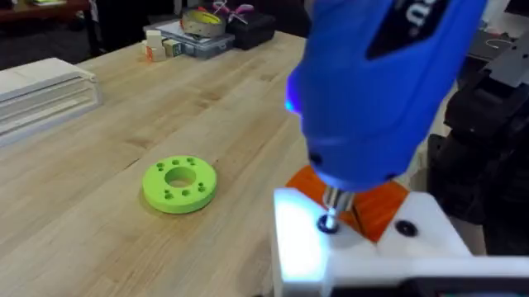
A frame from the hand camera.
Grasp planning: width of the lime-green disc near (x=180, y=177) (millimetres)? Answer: 86
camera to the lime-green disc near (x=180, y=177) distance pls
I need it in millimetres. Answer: 390
